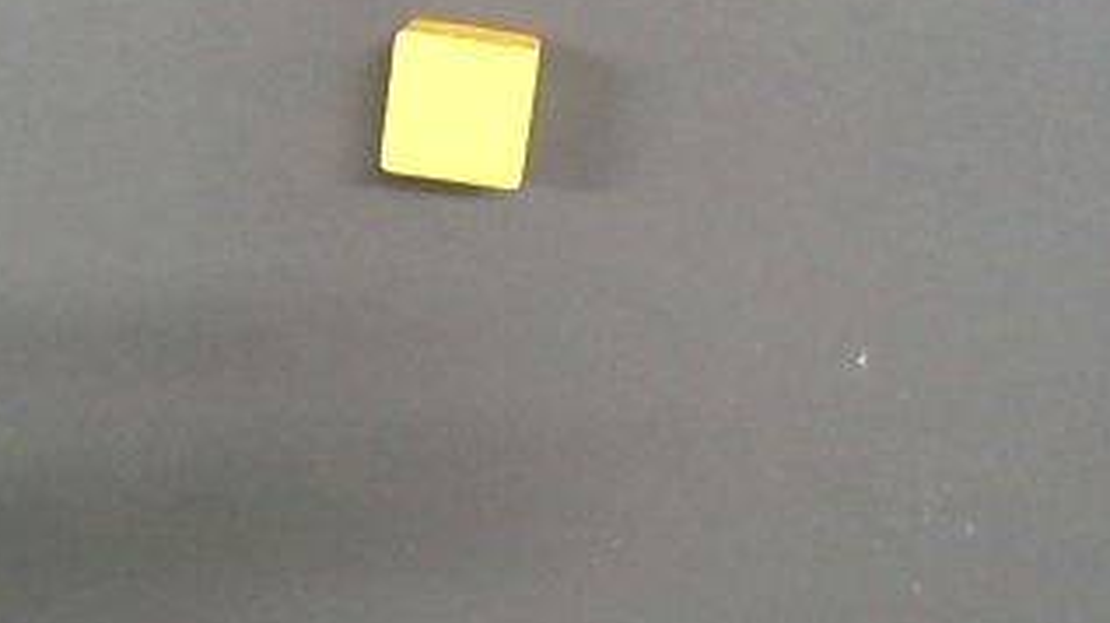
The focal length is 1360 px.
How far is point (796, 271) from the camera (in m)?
0.54
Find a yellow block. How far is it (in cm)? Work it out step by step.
Pixel: (456, 106)
Endpoints: (451, 179), (470, 27)
Size in pixels = √((470 - 451)² + (179 - 27)²) = 153 px
Physical size ≈ 5.4 cm
Distance from the camera = focal length · physical size / size in pixels = 1360 · 5.4 / 153 = 48.0 cm
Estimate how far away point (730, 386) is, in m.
0.55
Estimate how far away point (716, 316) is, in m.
0.54
